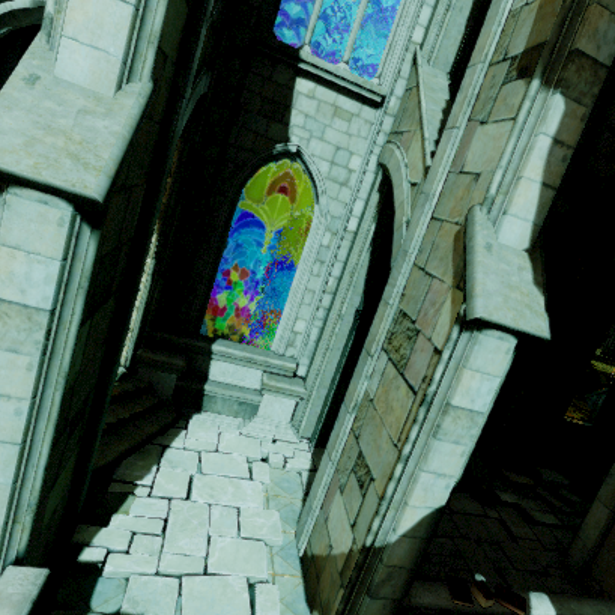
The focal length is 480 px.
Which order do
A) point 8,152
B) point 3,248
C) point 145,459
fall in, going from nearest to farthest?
point 8,152
point 3,248
point 145,459

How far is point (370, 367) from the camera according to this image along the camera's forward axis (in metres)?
7.00

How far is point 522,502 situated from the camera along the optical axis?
11059mm

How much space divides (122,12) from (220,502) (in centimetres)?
712

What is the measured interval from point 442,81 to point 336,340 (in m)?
5.64

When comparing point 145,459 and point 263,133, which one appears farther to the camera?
point 263,133

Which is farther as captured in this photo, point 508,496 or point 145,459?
point 508,496

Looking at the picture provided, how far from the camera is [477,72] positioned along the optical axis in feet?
20.0

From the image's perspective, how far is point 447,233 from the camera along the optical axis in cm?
583

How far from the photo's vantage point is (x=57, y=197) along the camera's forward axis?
397cm

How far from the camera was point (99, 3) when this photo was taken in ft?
13.1

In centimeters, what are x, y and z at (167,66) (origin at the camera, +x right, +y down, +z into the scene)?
(-140, -248, 521)

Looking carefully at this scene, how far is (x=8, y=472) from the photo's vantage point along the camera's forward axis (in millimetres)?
4579

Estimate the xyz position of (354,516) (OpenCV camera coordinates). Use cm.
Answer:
(65, 275, 628)

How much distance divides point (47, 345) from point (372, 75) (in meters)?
13.5

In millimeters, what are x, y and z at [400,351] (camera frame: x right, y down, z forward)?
(1267, 579, 6256)

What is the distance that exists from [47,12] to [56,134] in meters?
1.07

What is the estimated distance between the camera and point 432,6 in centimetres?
925

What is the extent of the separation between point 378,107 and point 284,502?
8.00 metres

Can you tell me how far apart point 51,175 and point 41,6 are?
6784 mm

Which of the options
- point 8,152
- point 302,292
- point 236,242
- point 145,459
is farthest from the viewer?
point 236,242

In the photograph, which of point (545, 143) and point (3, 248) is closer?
point (3, 248)

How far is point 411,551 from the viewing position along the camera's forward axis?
544 centimetres
